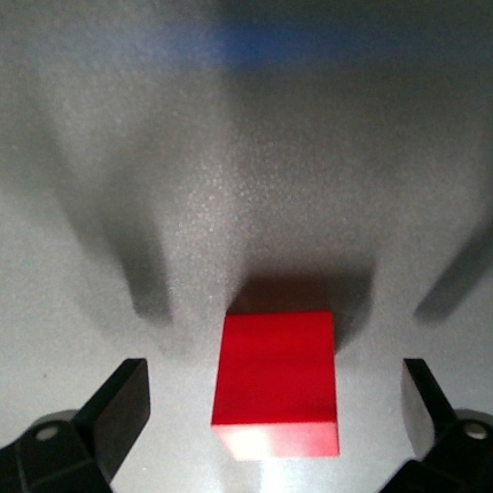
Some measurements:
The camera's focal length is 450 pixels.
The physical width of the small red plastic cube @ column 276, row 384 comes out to 1.4 inches.
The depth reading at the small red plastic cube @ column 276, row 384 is 5.0 inches.
